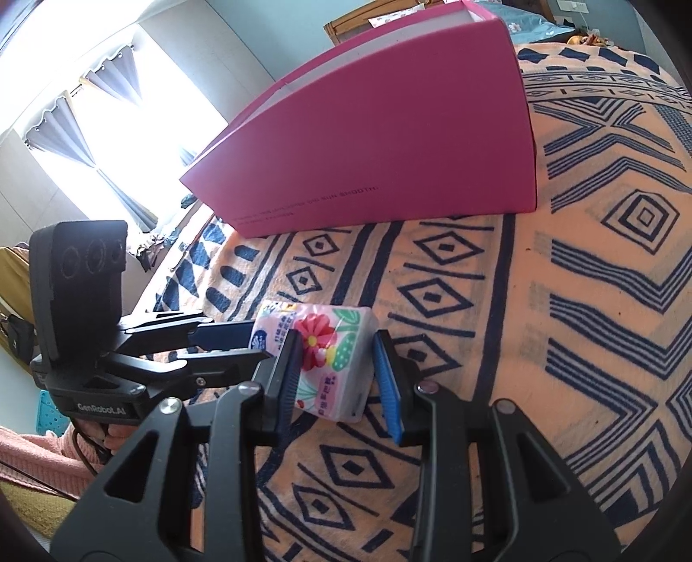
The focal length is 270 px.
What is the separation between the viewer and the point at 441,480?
42 mm

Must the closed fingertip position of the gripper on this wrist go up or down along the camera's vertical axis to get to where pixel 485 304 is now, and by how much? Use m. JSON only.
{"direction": "up", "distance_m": 0.021}

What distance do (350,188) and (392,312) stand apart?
81 millimetres

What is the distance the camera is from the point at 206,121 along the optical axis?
2.062 m

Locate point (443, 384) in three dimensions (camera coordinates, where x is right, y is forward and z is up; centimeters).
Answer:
(4.8, 10.4, -5.1)

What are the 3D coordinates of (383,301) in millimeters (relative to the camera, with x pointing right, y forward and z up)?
(27, 147, -17)

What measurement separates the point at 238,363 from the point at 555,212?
7.45 inches

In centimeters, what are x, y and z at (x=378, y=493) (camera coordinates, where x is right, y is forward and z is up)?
(1.9, 8.5, -9.8)

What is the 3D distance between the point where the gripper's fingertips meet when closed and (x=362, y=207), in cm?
9.4

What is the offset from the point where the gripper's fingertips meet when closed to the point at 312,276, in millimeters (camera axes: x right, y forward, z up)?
(-17, 64, 32)

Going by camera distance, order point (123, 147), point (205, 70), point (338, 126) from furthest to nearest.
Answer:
point (205, 70), point (123, 147), point (338, 126)

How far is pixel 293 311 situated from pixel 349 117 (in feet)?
0.342

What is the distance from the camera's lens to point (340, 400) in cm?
10.8

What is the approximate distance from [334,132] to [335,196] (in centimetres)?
5.3

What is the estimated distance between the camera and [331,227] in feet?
0.698

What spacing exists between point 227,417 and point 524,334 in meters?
0.119

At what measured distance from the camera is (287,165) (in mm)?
163

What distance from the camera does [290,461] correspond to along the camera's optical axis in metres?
0.115

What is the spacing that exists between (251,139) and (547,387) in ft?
0.681

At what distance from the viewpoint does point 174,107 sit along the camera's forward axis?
5.974 ft

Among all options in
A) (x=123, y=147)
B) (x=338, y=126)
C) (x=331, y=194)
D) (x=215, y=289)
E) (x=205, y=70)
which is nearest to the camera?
(x=338, y=126)

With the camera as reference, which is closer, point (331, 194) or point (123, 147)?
point (331, 194)

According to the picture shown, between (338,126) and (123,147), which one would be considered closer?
(338,126)

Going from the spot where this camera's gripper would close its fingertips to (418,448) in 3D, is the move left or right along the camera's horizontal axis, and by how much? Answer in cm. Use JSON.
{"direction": "right", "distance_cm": 3.5}

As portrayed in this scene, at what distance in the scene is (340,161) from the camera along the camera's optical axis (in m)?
0.146

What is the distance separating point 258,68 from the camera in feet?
7.062

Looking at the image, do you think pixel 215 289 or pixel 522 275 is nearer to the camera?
pixel 522 275
